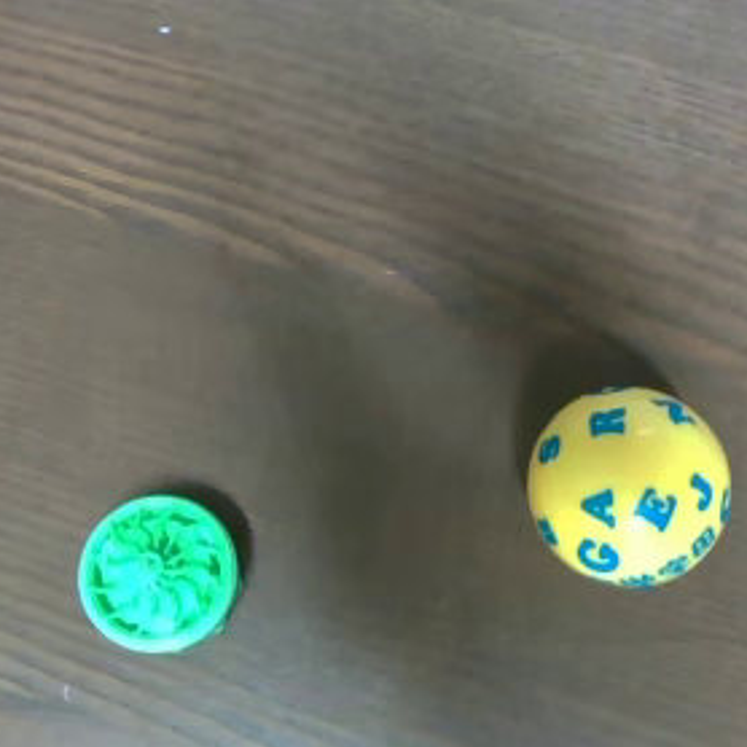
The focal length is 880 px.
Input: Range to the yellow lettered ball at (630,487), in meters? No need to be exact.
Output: 0.26 meters
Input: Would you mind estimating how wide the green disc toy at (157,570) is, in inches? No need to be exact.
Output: 2 inches
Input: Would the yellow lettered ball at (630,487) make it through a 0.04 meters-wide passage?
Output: No
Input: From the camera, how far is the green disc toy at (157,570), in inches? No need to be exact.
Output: 11 inches
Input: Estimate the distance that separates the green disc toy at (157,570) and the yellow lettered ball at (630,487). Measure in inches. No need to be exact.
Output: 6 inches
